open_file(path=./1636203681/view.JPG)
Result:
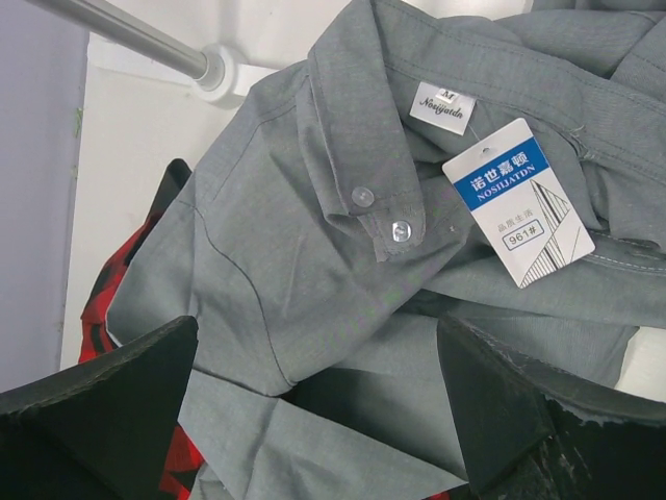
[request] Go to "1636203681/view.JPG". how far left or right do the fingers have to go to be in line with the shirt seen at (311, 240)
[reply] 0.8 centimeters left
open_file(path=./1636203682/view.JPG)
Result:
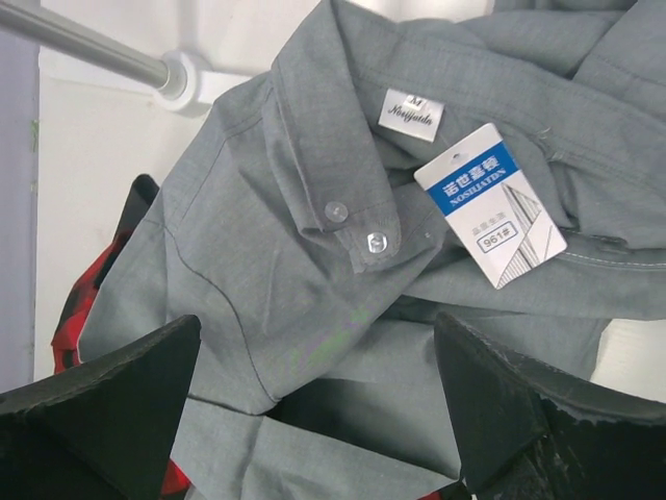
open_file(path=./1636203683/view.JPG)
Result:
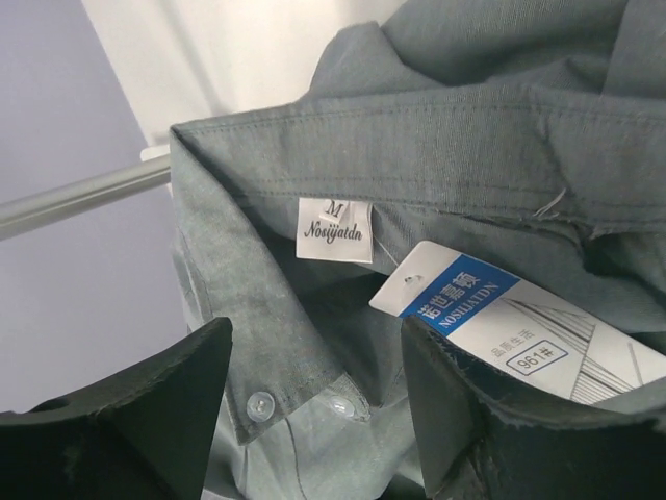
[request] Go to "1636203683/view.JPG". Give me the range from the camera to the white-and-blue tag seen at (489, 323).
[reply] 14.5 centimeters
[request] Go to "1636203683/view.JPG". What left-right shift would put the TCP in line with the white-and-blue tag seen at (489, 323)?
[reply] 6.2 centimeters right
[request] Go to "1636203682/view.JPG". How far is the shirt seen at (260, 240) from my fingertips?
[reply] 11.2 centimeters
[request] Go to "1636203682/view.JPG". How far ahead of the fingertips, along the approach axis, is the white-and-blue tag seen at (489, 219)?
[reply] 9.3 centimeters
